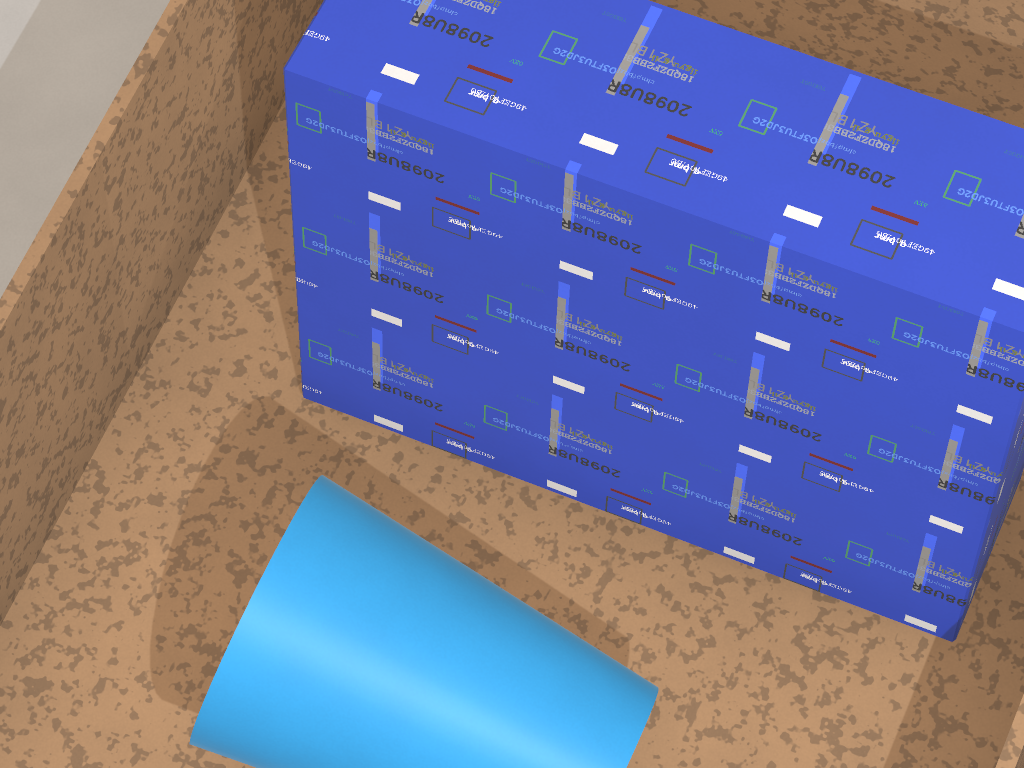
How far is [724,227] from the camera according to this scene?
853 mm

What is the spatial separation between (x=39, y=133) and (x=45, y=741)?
21.2cm

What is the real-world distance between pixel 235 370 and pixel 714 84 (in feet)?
0.71

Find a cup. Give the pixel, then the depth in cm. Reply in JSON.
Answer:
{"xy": [406, 662], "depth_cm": 87.7}

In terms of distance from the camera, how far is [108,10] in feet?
3.58

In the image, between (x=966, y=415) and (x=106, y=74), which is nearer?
(x=966, y=415)

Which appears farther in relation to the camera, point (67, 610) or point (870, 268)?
point (67, 610)

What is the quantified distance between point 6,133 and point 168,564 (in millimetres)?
167

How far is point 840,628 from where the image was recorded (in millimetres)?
980

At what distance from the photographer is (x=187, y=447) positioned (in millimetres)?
1012

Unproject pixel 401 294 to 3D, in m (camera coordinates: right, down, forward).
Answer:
(-0.032, -0.026, 0.942)

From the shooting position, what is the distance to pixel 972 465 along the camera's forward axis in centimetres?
89.3

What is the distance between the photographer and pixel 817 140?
0.87m

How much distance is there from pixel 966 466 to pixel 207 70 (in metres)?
0.26

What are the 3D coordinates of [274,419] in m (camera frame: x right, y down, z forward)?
(-0.073, 0.011, 1.016)

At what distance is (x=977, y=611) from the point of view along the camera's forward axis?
98.2 centimetres

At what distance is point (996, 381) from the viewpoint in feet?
2.81

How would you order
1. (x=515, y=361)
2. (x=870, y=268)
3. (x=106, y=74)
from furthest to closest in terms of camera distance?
1. (x=106, y=74)
2. (x=515, y=361)
3. (x=870, y=268)
